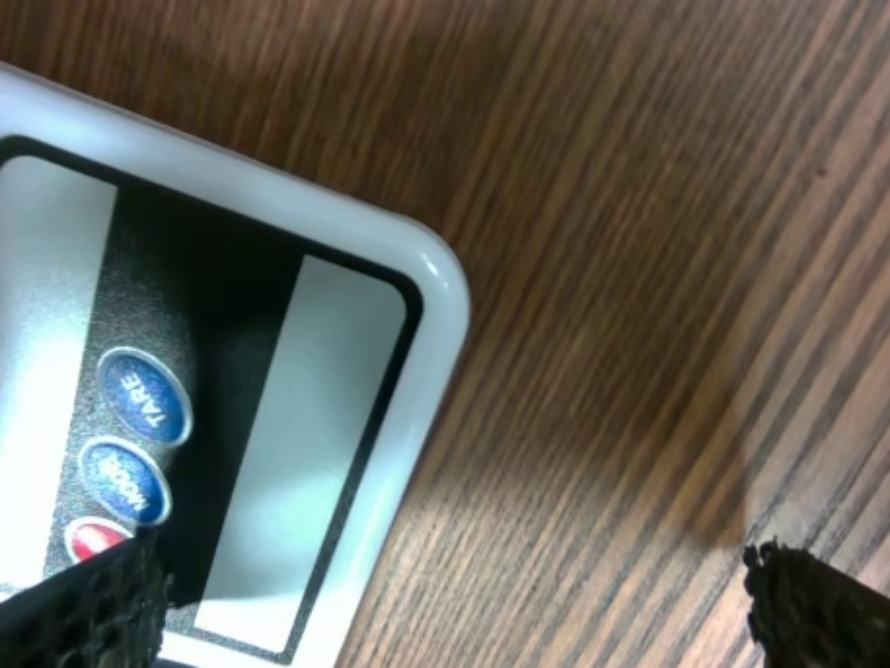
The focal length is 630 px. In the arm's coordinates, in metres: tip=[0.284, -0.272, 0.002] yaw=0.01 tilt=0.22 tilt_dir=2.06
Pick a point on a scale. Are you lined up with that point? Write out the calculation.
Scale: at (156, 330)
Going straight down, the gripper lands at: (476, 528)
Gap right in the picture ≈ -0.042 m
Gap up in the picture ≈ 0.038 m
Picture right, in the arm's axes = (cos(yaw), sin(yaw)) = (cos(0.01), sin(0.01)) = (1.000, 0.010)
Picture up, in the arm's axes = (-sin(yaw), cos(yaw)) = (-0.010, 1.000)
Move = gap right × picture right + gap up × picture up = -0.042 × (1.000, 0.010) + 0.038 × (-0.010, 1.000) = (-0.042, 0.038) m
Target = tip + move = (0.284, -0.272) + (-0.042, 0.038) = (0.242, -0.234) m
Length of the move = √((-0.042)² + 0.038²) = 0.057 m
Lined up (within 0.02 m)? 0.057 ≥ 0.02, so no
